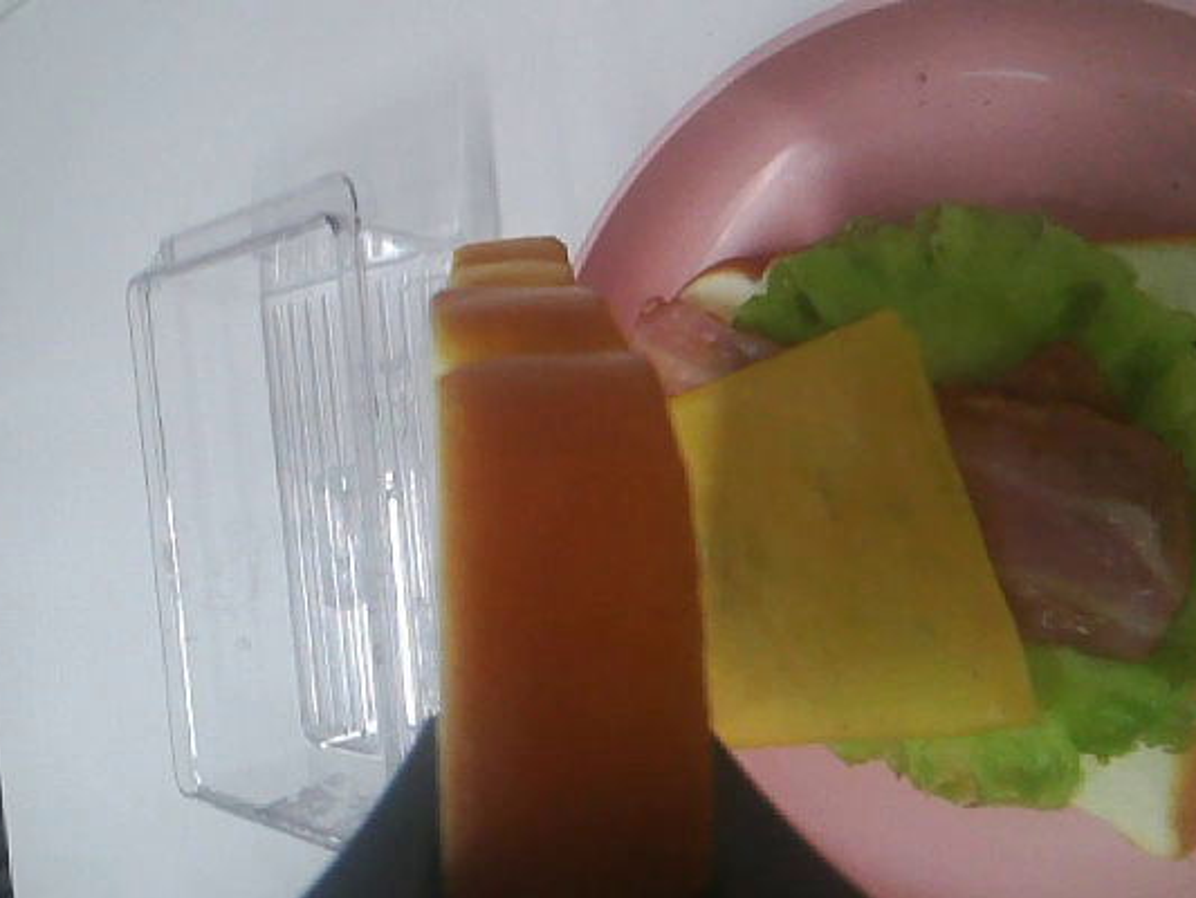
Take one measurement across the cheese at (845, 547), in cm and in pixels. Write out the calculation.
Physical span ≈ 8.0 cm
Endpoints: (811, 341), (877, 737)
Span in the image = √((877 - 811)² + (737 - 341)²) = 401 px
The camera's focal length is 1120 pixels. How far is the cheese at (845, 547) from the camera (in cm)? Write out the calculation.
Distance = focal length · physical span / span in the image = 1120 · 8.0 / 401 = 22.3 cm
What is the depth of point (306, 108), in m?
0.40
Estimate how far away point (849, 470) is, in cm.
21.7
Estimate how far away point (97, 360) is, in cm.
53.7
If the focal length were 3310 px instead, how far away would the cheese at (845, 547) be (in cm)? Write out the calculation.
Distance = focal length · physical span / span in the image = 3310 · 8.0 / 401 = 66.0 cm
